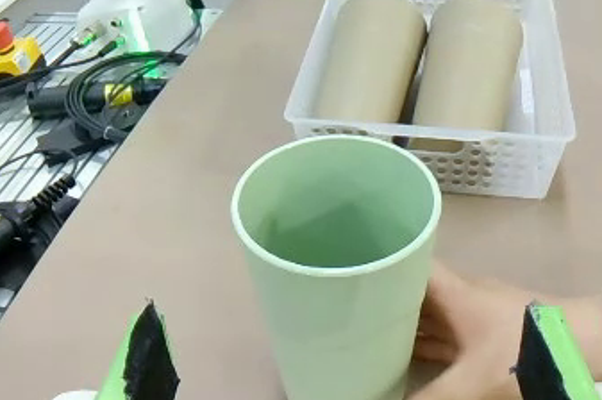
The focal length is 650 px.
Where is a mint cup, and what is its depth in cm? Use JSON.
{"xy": [334, 213], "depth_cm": 31.4}
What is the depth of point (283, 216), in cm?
30.2
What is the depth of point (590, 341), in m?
0.281
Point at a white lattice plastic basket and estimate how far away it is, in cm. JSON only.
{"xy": [510, 163], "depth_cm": 46.5}
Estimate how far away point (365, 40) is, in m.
0.525
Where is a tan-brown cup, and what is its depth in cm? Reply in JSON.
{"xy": [379, 29], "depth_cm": 53.1}
